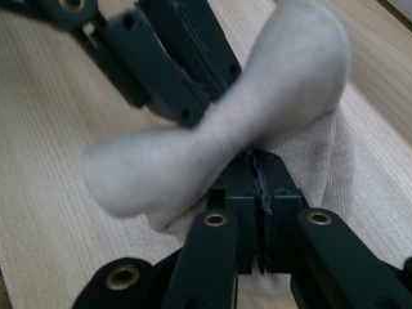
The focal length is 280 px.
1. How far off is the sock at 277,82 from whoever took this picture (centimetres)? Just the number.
7.7
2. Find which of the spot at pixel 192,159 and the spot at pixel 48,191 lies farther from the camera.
spot at pixel 48,191
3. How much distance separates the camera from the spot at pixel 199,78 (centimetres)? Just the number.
8.5
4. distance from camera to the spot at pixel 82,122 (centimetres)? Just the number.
14.2
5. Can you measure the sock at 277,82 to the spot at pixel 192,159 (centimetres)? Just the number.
3.2
